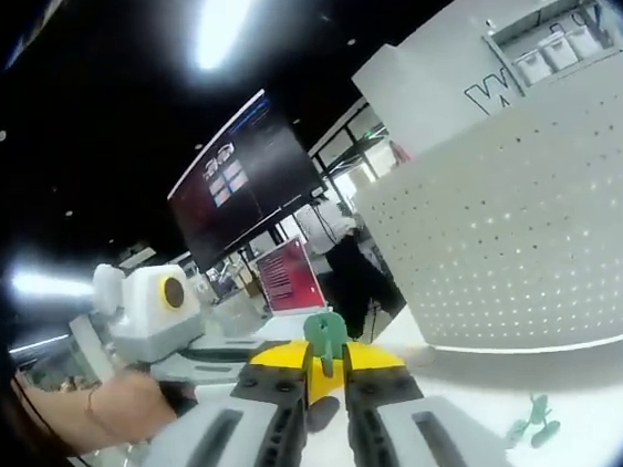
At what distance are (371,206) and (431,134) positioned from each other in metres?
2.474

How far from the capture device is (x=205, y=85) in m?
1.743

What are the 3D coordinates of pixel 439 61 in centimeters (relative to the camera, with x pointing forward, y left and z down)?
(175.5, -137.4, -190.0)

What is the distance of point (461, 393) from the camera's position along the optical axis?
25.9 centimetres

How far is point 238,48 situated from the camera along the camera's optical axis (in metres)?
1.484

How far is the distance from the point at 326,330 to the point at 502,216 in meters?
0.254

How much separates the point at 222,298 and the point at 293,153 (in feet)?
15.293

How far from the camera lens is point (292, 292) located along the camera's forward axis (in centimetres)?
77.5

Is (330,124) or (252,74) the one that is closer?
(252,74)

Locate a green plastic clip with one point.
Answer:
(324, 338)

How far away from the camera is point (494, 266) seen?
0.810 feet

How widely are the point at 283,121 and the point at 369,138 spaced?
353.6cm

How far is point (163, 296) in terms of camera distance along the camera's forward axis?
0.135 meters

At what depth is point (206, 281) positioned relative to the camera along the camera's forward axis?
16.822 ft

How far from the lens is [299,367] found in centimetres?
7.8

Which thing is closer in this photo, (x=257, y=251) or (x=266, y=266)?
(x=266, y=266)

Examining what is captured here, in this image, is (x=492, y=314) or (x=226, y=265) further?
(x=226, y=265)

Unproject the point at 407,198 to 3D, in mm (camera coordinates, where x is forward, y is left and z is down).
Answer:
(321, -141, -51)
